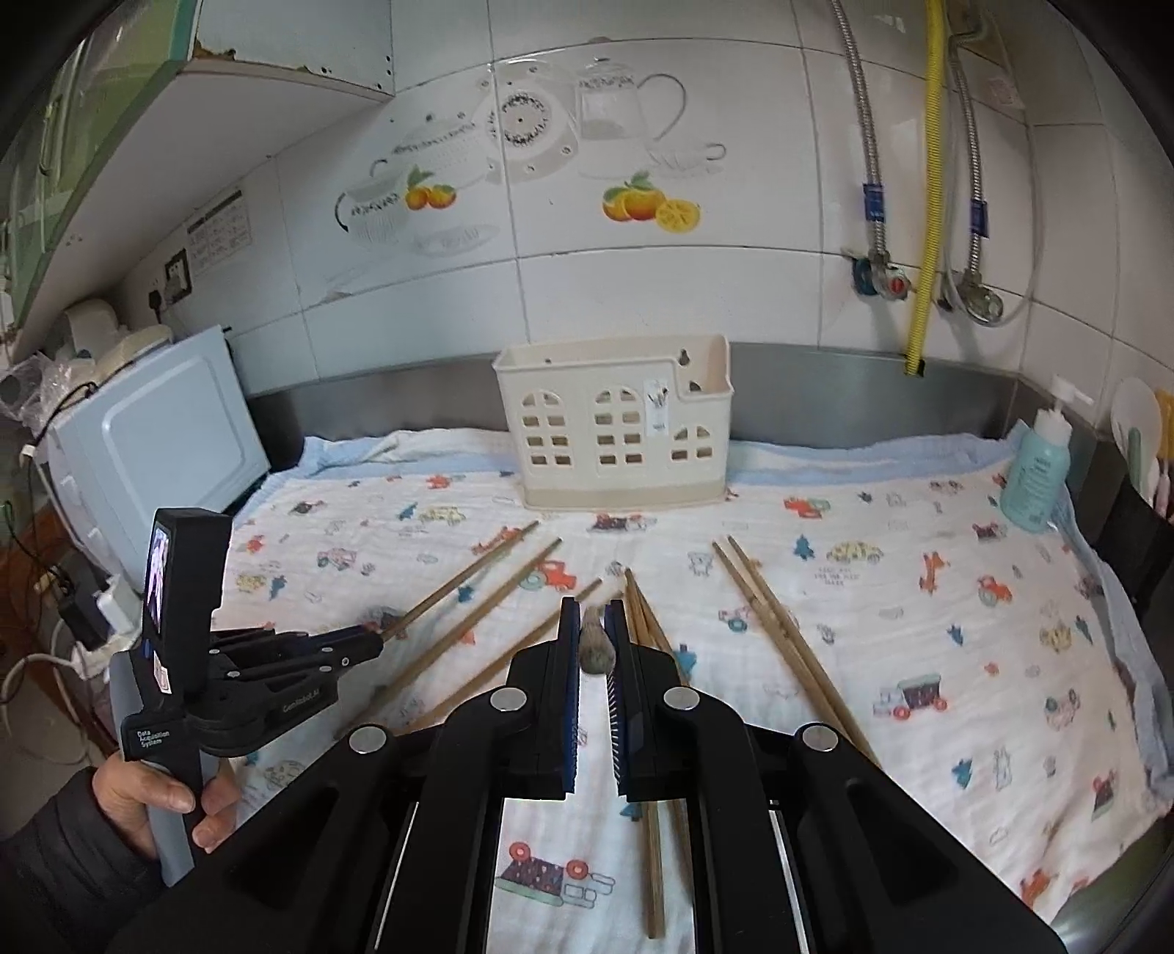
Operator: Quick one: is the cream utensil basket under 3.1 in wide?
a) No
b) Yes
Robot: a
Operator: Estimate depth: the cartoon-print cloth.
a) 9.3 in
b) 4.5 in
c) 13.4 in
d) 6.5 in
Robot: a
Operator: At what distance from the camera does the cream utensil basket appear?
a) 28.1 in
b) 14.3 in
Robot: b
